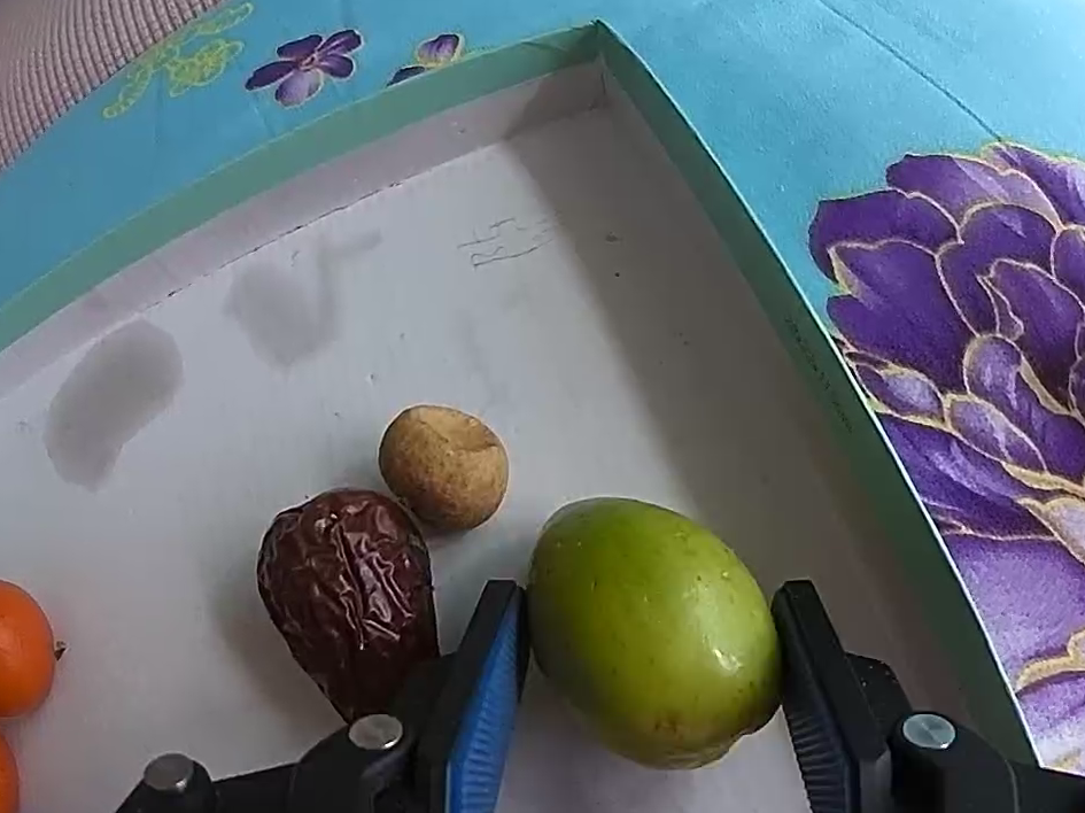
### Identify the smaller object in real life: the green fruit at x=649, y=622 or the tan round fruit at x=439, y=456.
tan round fruit

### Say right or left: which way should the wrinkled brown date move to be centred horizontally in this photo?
right

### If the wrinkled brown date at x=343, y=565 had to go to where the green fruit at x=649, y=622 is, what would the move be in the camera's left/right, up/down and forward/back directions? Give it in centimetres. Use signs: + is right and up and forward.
(5.5, -0.4, -1.7)

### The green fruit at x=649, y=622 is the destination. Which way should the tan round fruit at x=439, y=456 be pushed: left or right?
right

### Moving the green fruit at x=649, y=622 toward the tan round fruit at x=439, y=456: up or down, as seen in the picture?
up

